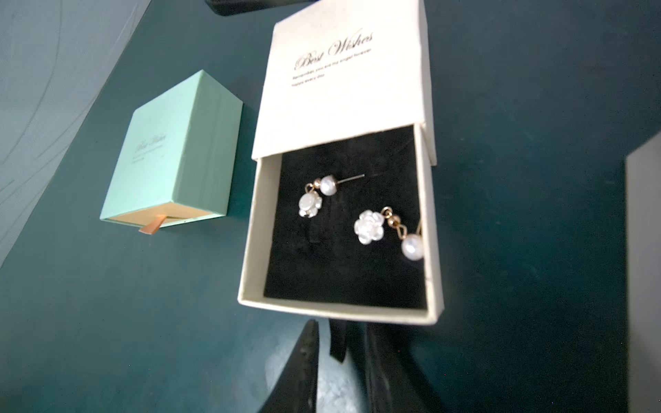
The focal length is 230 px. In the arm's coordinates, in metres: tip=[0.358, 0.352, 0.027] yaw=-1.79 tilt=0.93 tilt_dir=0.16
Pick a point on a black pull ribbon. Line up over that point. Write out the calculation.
Black pull ribbon: pixel (337, 343)
Spot straight below the gripper: (346, 332)
Offset right in the picture ≈ -0.004 m
Offset up in the picture ≈ -0.004 m
Picture right, in the arm's axes = (cos(yaw), sin(yaw)) = (cos(-1.79), sin(-1.79)) = (-0.217, -0.976)
Picture up, in the arm's axes = (-sin(yaw), cos(yaw)) = (0.976, -0.217)
Move = offset right * picture right + offset up * picture up = -0.004 * (-0.217, -0.976) + (-0.004) * (0.976, -0.217) = (-0.003, 0.005) m
Target = tip + move = (0.358, 0.352) + (-0.003, 0.005) = (0.355, 0.357) m
Length of the move = sqrt((-0.003)^2 + 0.005^2) = 0.006 m
Lined up to begin with (within 0.02 m)? 0.006 < 0.02, so yes
